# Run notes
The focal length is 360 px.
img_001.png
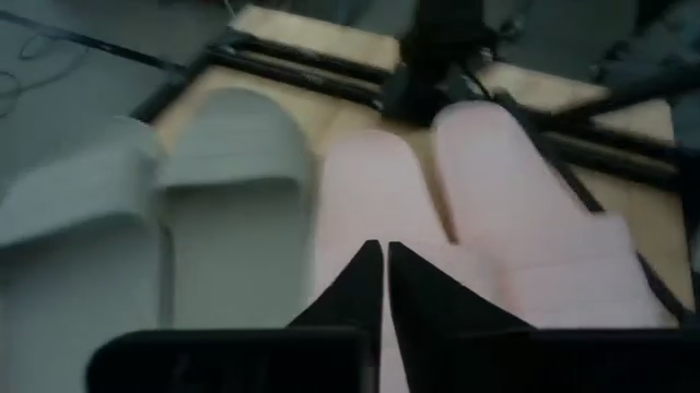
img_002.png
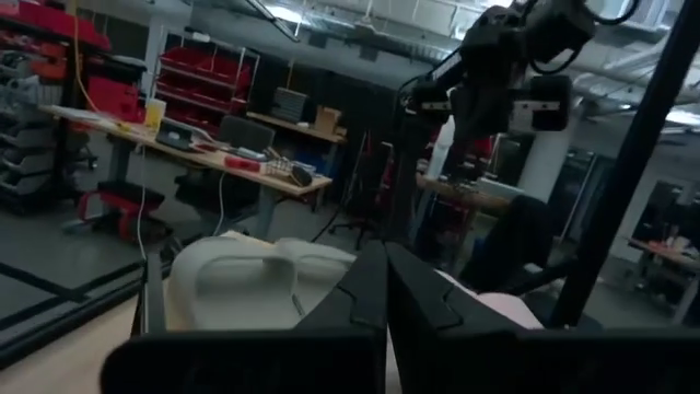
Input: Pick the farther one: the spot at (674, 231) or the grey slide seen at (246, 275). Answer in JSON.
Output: {"estimate": "spot at (674, 231)"}
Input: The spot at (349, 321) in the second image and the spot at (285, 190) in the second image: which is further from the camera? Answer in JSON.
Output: {"estimate": "spot at (285, 190) in the second image"}
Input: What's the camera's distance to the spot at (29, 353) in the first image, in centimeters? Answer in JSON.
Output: {"estimate_cm": 19.0}
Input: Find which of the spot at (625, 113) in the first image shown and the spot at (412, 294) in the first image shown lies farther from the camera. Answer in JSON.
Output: {"estimate": "spot at (625, 113) in the first image shown"}
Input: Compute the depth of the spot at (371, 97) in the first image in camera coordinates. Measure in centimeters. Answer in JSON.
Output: {"estimate_cm": 55.0}
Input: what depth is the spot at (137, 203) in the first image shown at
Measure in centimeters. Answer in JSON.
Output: {"estimate_cm": 21.2}
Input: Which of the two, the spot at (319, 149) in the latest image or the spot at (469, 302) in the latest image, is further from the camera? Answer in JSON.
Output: {"estimate": "spot at (319, 149) in the latest image"}
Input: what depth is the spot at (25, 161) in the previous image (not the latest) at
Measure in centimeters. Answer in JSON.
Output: {"estimate_cm": 165.9}
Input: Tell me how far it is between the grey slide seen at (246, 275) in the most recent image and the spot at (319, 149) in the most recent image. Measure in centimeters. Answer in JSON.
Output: {"estimate_cm": 407.1}
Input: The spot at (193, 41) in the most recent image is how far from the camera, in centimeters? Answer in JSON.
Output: {"estimate_cm": 460.8}
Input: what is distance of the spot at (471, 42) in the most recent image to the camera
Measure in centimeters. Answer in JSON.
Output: {"estimate_cm": 40.7}
